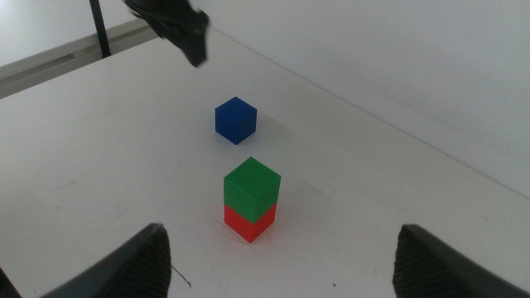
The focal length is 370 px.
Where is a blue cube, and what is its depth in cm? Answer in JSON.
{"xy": [236, 120], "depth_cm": 60.0}
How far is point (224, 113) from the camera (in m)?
0.61
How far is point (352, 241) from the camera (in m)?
0.52
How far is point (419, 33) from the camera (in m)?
0.59
